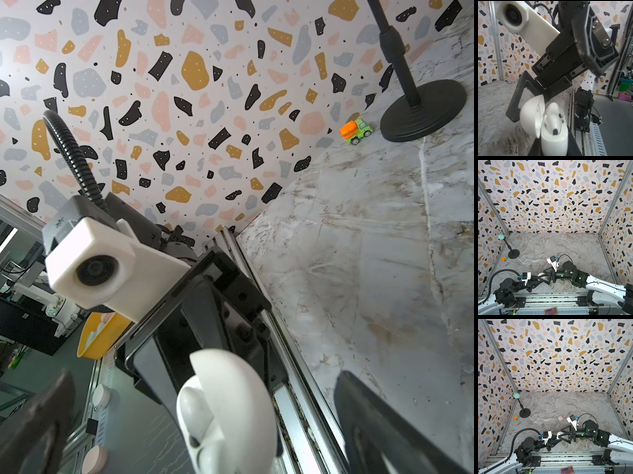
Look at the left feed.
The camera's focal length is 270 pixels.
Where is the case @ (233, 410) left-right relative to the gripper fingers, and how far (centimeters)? Right by 1 cm
